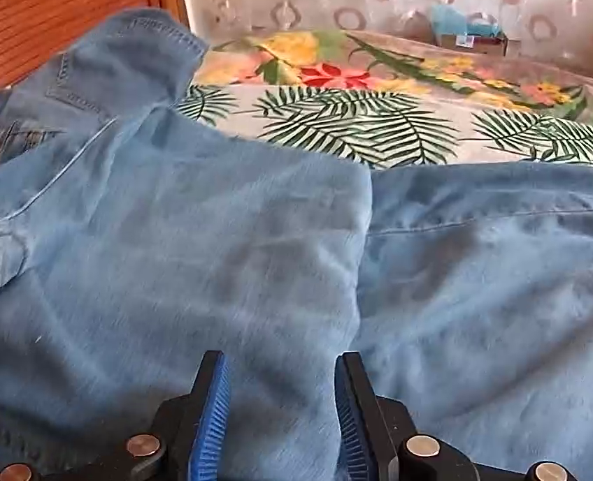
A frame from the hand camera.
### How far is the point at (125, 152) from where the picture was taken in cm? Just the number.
25.2

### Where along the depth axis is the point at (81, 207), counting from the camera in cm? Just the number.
22.1

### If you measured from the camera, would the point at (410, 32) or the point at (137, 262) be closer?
point at (137, 262)

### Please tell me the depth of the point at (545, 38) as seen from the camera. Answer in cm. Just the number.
153.1

